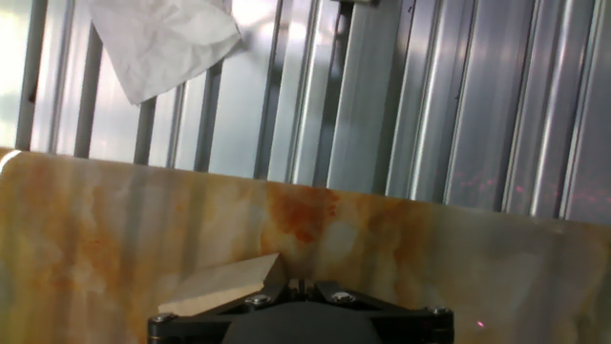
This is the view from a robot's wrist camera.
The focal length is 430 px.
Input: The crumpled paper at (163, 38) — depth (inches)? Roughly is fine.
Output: Approx. 11 in.
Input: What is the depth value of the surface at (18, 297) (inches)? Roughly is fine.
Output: Approx. 11 in.
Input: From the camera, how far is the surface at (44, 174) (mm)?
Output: Approx. 287 mm.
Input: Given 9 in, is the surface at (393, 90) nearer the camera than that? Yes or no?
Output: No.
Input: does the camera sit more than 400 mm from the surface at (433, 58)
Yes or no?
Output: No.
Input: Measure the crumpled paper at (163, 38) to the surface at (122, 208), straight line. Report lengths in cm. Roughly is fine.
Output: Approx. 12 cm.
